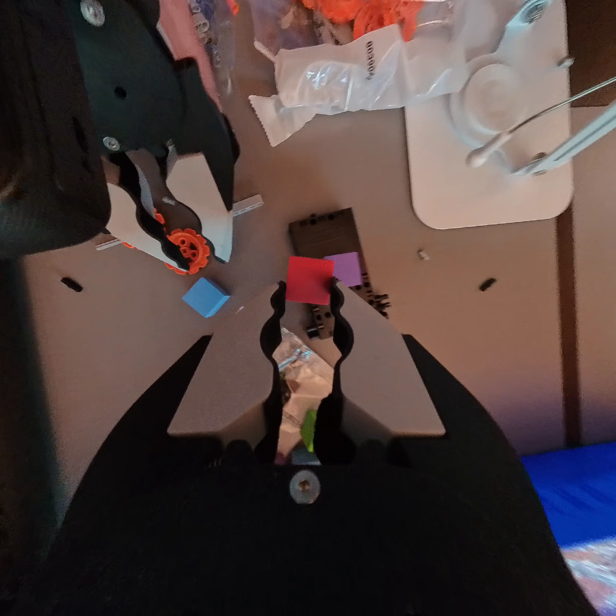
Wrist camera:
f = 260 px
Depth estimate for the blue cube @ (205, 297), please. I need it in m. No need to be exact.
about 0.22 metres
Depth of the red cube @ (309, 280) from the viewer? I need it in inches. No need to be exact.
about 6 inches
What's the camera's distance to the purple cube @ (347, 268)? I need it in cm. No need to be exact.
about 19 centimetres
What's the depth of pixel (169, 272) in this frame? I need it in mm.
about 235 millimetres
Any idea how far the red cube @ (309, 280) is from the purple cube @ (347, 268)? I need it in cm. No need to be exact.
about 6 centimetres
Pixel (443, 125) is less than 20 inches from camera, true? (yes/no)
yes
